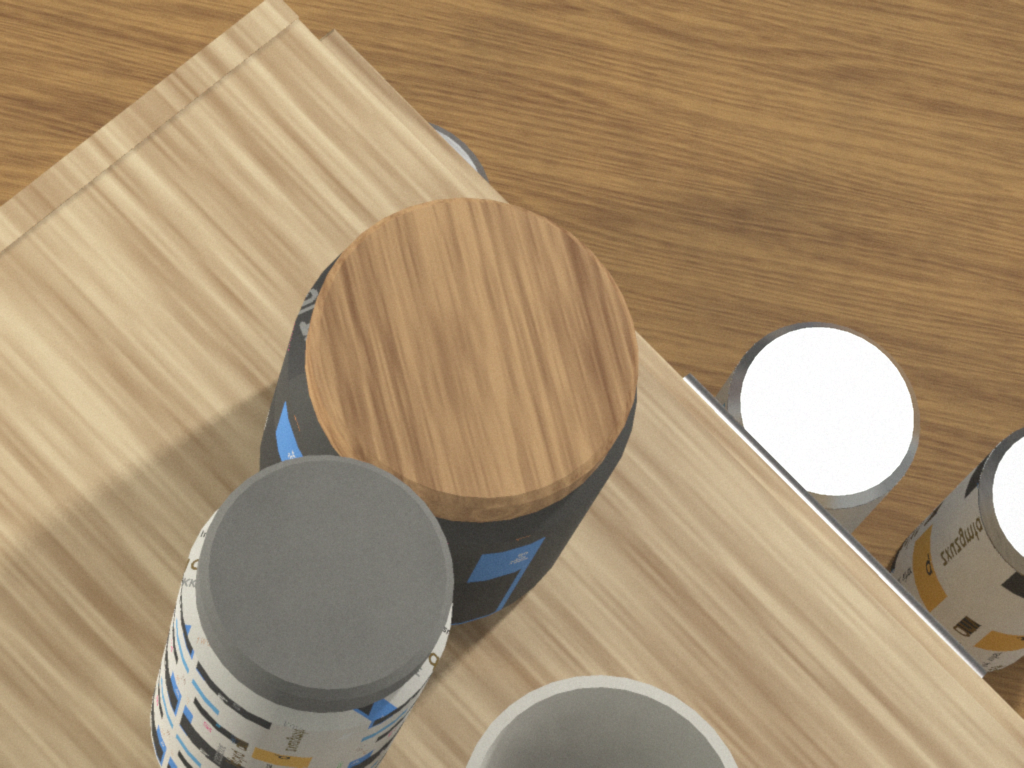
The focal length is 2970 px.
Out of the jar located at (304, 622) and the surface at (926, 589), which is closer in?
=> the jar located at (304, 622)
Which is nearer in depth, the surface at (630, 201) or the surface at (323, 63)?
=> the surface at (323, 63)
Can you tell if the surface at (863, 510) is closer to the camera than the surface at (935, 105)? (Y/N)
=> Y
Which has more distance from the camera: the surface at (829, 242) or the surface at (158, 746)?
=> the surface at (829, 242)
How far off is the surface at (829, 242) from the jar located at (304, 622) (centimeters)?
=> 62.9 centimetres
